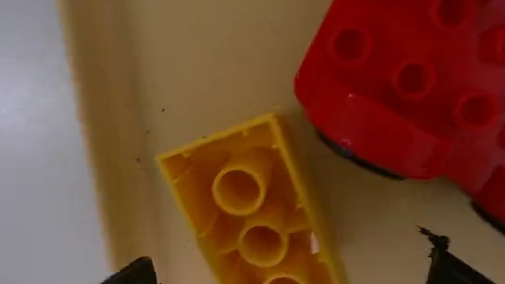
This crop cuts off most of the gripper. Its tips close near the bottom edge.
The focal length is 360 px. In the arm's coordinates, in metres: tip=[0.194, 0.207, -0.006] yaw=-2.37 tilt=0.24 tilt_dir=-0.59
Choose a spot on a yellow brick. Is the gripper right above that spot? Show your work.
Yellow brick: at (321, 264)
Where the gripper would land: (293, 266)
Error right in the image ≈ 0.009 m
Error up in the image ≈ -0.001 m
Image right, in the arm's axes = (cos(yaw), sin(yaw)) = (cos(-2.37), sin(-2.37)) = (-0.717, -0.697)
Image up, in the arm's axes = (-sin(yaw), cos(yaw)) = (0.697, -0.717)
Move = error right · image right + error up · image up = 0.009 · (-0.717, -0.697) + (-0.001) · (0.697, -0.717) = (-0.007, -0.006) m
Goal = tip + move = (0.194, 0.207) + (-0.007, -0.006) = (0.187, 0.201) m
Distance to move = √((-0.007)² + (-0.006)²) = 0.009 m
Lined up (within 0.02 m)? 0.009 < 0.02, so yes
